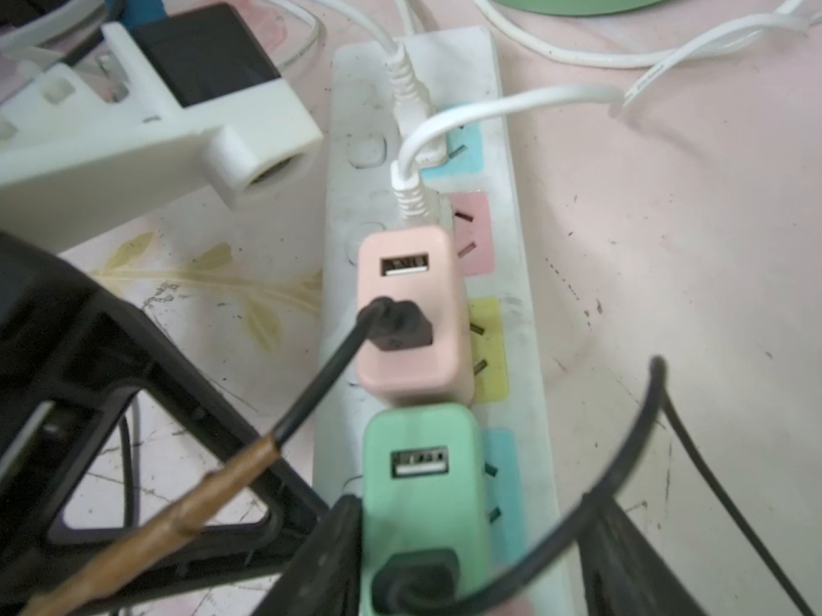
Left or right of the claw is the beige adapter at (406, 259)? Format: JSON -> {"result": "left"}
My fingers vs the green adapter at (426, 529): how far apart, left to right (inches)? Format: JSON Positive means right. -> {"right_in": -0.3}
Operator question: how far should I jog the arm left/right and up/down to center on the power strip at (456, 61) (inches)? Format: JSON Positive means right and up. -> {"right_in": -0.3, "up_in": 3.3}
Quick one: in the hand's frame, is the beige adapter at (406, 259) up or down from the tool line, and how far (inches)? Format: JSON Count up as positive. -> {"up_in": 1.7}
